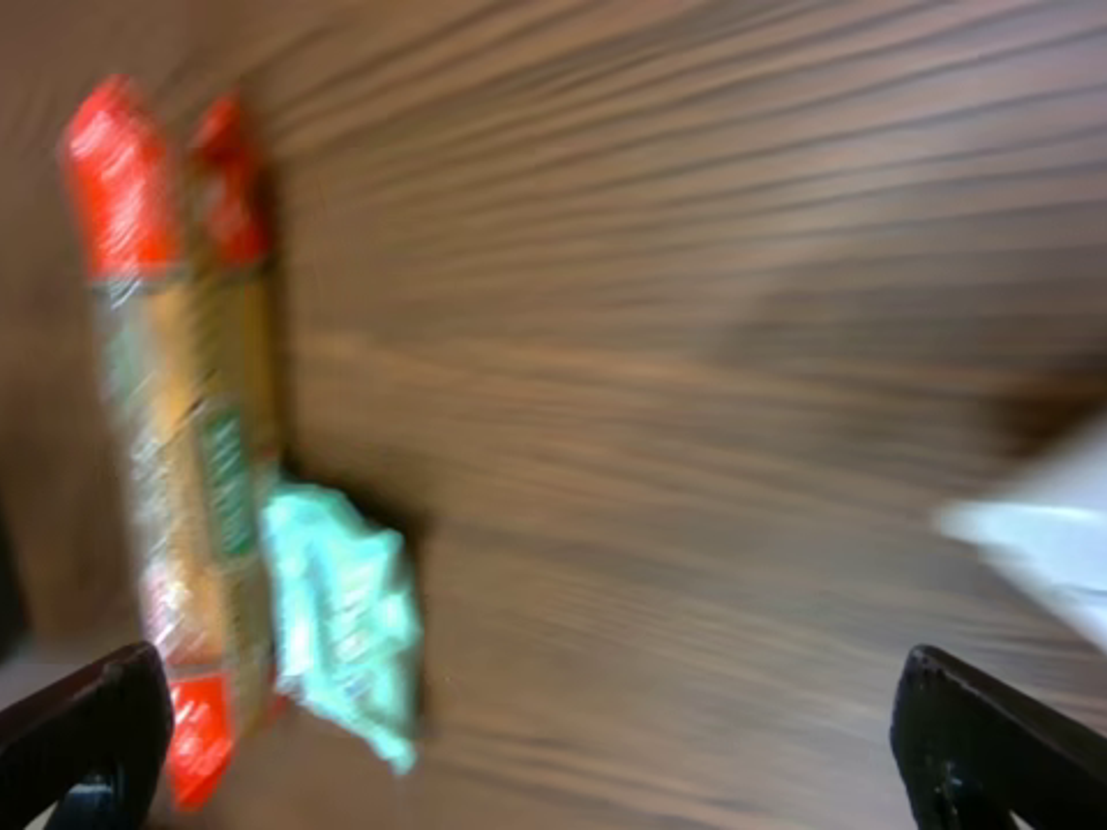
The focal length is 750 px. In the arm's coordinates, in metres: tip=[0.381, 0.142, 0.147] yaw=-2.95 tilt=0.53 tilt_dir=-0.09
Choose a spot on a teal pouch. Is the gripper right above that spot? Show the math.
Teal pouch: pixel (347, 625)
Going straight down, the gripper lands at: (785, 399)
Error right in the picture: about -0.164 m
Error up in the picture: about -0.117 m
Picture right, in the arm's axes = (cos(yaw), sin(yaw)) = (cos(-2.95), sin(-2.95)) = (-0.982, -0.190)
Picture up, in the arm's axes = (-sin(yaw), cos(yaw)) = (0.190, -0.982)
Move = error right * picture right + error up * picture up = -0.164 * (-0.982, -0.190) + (-0.117) * (0.190, -0.982) = (0.139, 0.146) m
Target = tip + move = (0.381, 0.142) + (0.139, 0.146) = (0.520, 0.288) m
Distance to move = sqrt(0.139^2 + 0.146^2) = 0.202 m
Lined up (within 0.02 m)? 0.202 >= 0.02, so no
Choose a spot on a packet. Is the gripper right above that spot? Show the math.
Packet: pixel (169, 395)
Going straight down, the gripper lands at: (785, 399)
Error right in the picture: about -0.231 m
Error up in the picture: about -0.019 m
Picture right, in the arm's axes = (cos(yaw), sin(yaw)) = (cos(-2.95), sin(-2.95)) = (-0.982, -0.190)
Picture up, in the arm's axes = (-sin(yaw), cos(yaw)) = (0.190, -0.982)
Move = error right * picture right + error up * picture up = -0.231 * (-0.982, -0.190) + (-0.019) * (0.190, -0.982) = (0.223, 0.063) m
Target = tip + move = (0.381, 0.142) + (0.223, 0.063) = (0.604, 0.205) m
Distance to move = sqrt(0.223^2 + 0.063^2) = 0.232 m
Lined up (within 0.02 m)? 0.232 >= 0.02, so no
